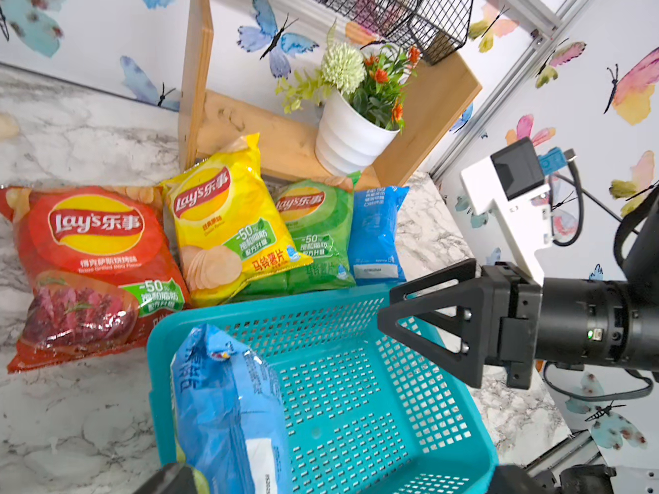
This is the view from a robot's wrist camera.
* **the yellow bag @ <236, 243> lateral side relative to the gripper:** Left
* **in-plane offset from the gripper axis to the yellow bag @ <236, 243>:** Left by 122 millimeters; down by 40 millimeters
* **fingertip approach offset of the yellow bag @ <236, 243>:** 306 millimeters
